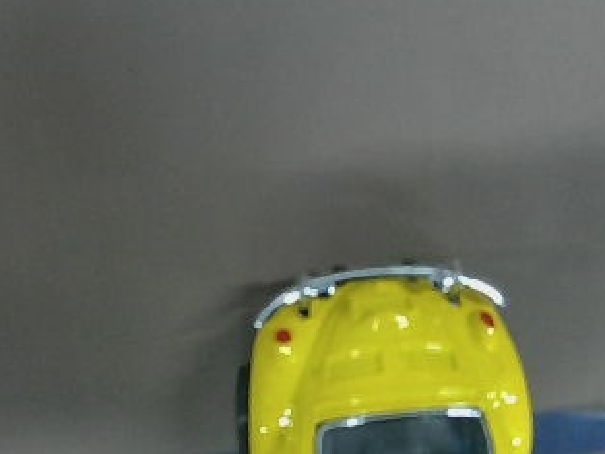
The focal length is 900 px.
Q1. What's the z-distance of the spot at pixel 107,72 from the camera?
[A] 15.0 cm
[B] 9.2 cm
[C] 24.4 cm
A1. [A]

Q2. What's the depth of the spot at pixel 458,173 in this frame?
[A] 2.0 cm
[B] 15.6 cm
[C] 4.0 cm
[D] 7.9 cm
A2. [B]

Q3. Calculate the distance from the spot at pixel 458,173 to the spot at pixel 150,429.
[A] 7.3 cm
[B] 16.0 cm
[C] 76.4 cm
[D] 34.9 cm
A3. [A]

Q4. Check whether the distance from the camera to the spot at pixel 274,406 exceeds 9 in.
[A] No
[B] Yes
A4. [A]

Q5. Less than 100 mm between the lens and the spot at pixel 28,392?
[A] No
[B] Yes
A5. [A]

